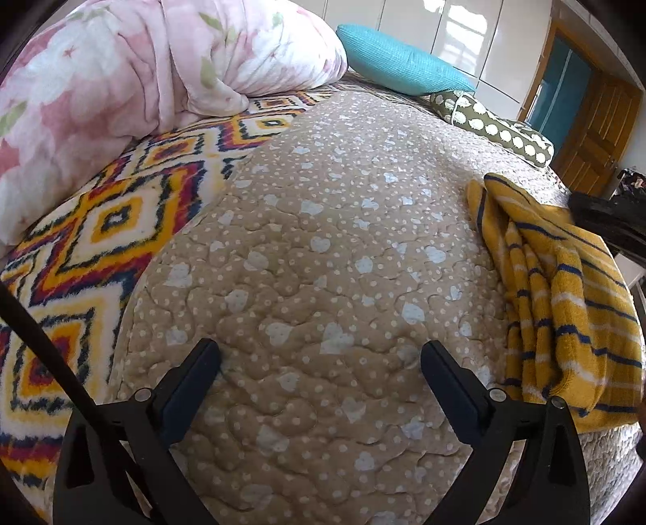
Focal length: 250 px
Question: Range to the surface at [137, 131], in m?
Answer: That's 0.216 m.

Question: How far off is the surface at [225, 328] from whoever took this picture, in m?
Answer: 0.111 m from the camera.

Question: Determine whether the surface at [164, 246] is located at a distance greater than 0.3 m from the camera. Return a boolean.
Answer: false

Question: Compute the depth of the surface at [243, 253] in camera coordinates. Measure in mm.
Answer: About 140 mm.

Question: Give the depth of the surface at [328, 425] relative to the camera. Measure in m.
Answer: It's roughly 0.090 m from the lens.

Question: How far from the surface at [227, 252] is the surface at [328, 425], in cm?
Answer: Straight line: 10.7 cm.

